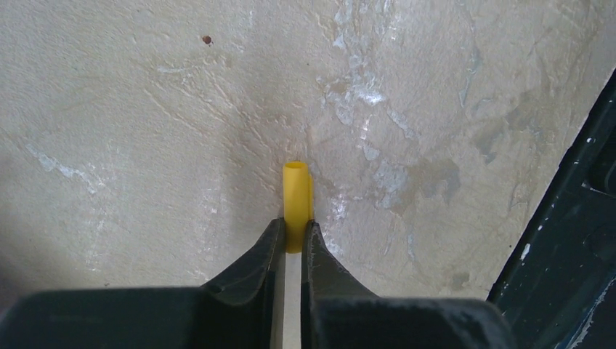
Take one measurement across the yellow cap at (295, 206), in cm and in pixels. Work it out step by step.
Real span ~ 1.4 cm
Endpoints: (283, 207), (312, 206)
Span in the image = sqrt((312 - 283)**2 + (207 - 206)**2) = 29 px
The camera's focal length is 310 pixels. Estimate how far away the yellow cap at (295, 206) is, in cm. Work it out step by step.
Depth = focal length * real span / span in the image = 310 * 1.4 / 29 = 15.0 cm
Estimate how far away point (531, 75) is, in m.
0.146
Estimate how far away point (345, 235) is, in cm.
15.9
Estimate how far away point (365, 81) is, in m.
0.137
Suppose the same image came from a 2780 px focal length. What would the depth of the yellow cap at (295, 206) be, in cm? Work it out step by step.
Depth = focal length * real span / span in the image = 2780 * 1.4 / 29 = 134.2 cm
